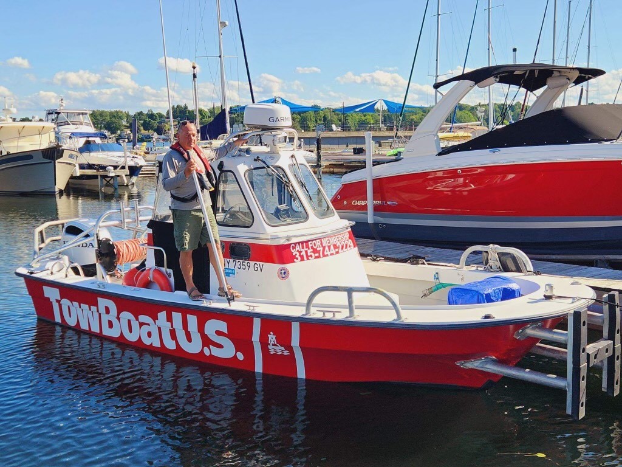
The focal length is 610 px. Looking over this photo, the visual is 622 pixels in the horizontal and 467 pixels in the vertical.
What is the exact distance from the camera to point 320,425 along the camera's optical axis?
5.72 meters

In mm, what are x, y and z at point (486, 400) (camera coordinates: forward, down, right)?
(6117, 1664, 1755)

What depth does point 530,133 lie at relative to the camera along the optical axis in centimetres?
988

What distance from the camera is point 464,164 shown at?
10156mm

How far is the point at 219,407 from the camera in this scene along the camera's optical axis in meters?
6.14

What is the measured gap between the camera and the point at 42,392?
22.0 ft

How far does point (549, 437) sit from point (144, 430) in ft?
12.2

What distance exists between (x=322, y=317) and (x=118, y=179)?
95.4ft

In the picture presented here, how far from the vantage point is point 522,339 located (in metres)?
5.34

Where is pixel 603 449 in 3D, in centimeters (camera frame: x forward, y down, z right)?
(527, 185, 252)

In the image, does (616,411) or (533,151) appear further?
(533,151)

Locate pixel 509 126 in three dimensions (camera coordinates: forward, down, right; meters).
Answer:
(10.01, -1.75, 3.25)

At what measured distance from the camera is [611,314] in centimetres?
519

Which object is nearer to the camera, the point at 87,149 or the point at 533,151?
the point at 533,151

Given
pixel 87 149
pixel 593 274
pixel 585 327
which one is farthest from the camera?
pixel 87 149

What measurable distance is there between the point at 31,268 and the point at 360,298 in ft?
15.6

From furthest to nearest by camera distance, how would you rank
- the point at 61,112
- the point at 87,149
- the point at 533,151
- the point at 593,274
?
the point at 61,112 → the point at 87,149 → the point at 533,151 → the point at 593,274

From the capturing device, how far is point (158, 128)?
7.55 metres

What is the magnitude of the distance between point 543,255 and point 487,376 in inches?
196

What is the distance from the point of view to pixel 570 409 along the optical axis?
4926mm

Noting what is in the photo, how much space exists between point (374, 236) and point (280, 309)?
19.6 feet

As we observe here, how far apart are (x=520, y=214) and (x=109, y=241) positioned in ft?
20.8

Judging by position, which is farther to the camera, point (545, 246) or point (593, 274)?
point (545, 246)
